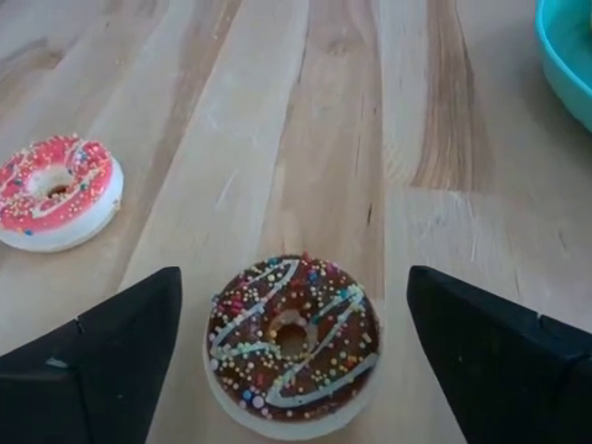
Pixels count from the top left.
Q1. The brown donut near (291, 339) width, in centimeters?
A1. 4.4

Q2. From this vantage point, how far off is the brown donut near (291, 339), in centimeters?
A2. 11.3

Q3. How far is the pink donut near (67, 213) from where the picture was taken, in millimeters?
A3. 136

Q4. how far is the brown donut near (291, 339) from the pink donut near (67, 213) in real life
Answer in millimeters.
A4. 85

